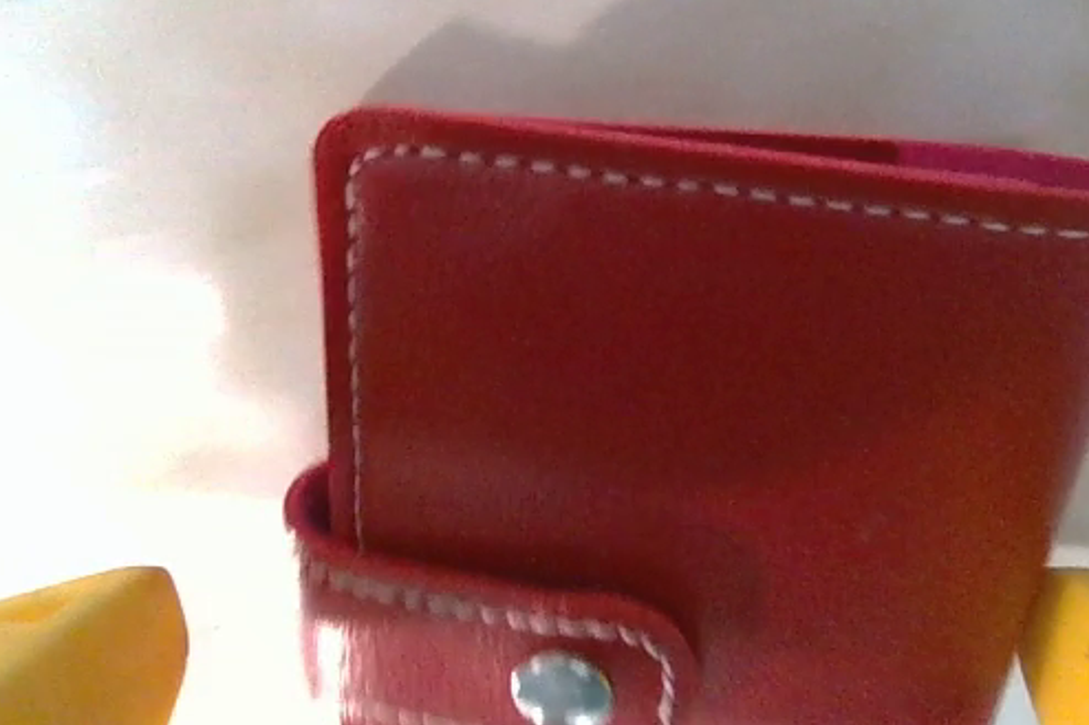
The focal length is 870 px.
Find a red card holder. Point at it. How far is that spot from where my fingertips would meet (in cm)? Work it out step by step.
Where the fingertips would meet: pixel (605, 612), depth ≈ 9.3 cm
Red card holder: pixel (715, 417), depth ≈ 7.3 cm
Ahead = object depth - fingertip depth = 7.3 - 9.3 = -2.0 cm
Right of the fingertips ≈ 0.9 cm
Down from the fingertips ≈ -2.4 cm
Straight-line distance = sqrt(ahead^2 + right^2 + down^2) = sqrt((-2.0)^2 + 0.9^2 + (-2.4)^2) = 3.3 cm
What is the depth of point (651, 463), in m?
0.075
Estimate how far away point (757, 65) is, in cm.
8.3
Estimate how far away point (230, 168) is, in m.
0.091
